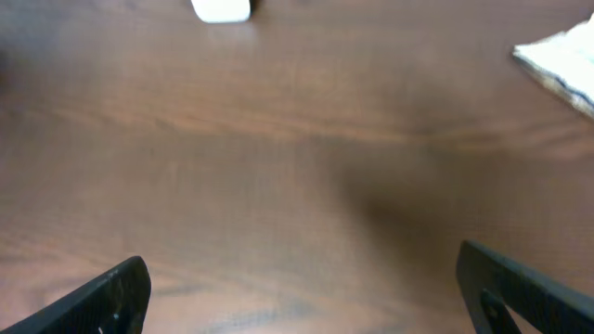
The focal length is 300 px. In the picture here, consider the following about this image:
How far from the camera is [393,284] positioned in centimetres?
28.0

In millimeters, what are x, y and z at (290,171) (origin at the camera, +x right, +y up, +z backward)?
(-5, -6, -344)

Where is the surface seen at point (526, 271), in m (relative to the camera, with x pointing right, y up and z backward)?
(0.053, -0.024, -0.068)

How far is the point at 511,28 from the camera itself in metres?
0.391

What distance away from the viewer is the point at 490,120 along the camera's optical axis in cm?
33.8

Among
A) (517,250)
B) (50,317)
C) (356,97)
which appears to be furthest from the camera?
(356,97)

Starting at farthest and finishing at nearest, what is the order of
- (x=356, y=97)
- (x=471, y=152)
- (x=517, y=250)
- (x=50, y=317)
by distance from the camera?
(x=356, y=97) > (x=471, y=152) > (x=517, y=250) > (x=50, y=317)

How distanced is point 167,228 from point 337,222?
0.187m

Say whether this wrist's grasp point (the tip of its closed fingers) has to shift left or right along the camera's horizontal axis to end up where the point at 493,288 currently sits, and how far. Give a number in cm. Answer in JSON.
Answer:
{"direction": "right", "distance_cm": 5.0}

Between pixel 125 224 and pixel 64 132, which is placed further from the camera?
pixel 64 132

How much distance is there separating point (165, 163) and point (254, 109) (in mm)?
130

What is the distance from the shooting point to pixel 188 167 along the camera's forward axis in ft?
1.194

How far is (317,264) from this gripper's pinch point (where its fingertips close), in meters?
0.212

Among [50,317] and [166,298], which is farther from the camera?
[166,298]

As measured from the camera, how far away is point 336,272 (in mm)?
291

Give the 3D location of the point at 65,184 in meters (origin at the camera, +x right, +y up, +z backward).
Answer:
(-0.290, -0.023, -0.378)

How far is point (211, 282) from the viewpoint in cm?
30.2

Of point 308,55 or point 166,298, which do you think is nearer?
point 166,298

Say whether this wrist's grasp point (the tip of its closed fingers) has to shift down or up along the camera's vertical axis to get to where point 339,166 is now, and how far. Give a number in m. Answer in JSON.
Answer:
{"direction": "up", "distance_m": 0.034}

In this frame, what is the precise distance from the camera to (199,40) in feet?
1.506

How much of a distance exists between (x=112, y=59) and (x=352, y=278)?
18.57 inches

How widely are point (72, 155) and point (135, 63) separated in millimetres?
163

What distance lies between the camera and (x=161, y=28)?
48.4 centimetres

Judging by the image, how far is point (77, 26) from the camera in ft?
1.694

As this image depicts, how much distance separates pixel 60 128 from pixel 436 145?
0.495 m

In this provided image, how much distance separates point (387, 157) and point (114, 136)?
1.150ft

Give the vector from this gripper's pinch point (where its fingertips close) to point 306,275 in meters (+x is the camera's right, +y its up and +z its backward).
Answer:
(0.012, -0.072, -0.199)
